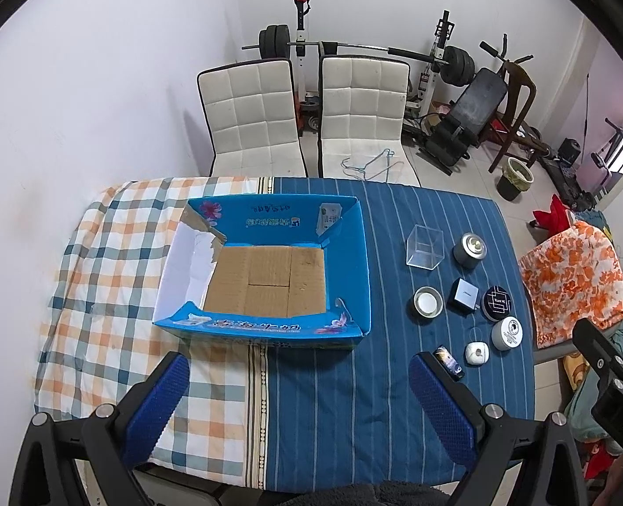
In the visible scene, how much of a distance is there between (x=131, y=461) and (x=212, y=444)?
1.405 feet

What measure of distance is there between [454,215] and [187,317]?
65.3cm

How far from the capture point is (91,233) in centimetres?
54.2

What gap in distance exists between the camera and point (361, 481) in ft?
1.10

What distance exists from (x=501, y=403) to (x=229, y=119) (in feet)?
4.49

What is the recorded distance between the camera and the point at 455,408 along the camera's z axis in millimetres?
75

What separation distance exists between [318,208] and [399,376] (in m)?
0.35

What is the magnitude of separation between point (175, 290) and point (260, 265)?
180 millimetres

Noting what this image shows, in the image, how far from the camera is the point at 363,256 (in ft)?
1.41

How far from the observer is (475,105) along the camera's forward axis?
1.46 meters

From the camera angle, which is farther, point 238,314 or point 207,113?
point 207,113

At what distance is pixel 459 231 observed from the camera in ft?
1.95

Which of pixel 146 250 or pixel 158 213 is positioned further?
pixel 158 213

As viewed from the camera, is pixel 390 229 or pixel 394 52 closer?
pixel 390 229

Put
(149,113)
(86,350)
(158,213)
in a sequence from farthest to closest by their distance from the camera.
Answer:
(149,113) > (158,213) > (86,350)

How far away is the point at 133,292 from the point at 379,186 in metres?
0.64

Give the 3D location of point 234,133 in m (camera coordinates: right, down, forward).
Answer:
(-0.346, -0.560, 1.123)

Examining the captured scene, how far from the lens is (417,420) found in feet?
1.29

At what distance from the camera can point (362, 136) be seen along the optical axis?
121.0cm

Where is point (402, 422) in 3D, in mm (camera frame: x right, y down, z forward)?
(168, 298, 391)

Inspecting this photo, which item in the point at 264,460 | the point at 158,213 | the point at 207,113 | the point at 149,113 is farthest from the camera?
the point at 207,113

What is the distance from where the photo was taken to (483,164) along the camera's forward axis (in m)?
1.85

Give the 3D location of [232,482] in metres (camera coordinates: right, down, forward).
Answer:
(-0.134, 0.402, 0.331)
